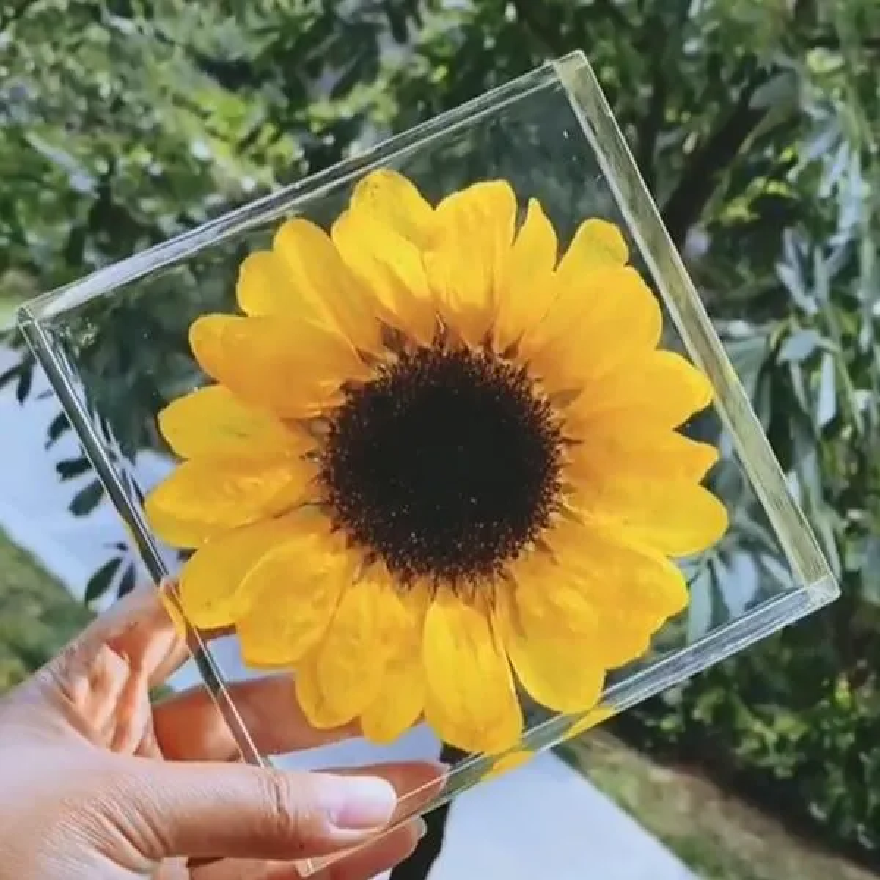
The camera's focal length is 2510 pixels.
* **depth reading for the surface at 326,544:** 589 millimetres
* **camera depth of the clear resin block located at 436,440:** 590 millimetres
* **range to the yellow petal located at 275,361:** 589 millimetres
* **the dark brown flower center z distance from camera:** 590 millimetres
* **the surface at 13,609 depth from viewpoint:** 648 millimetres
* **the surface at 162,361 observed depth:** 603 millimetres
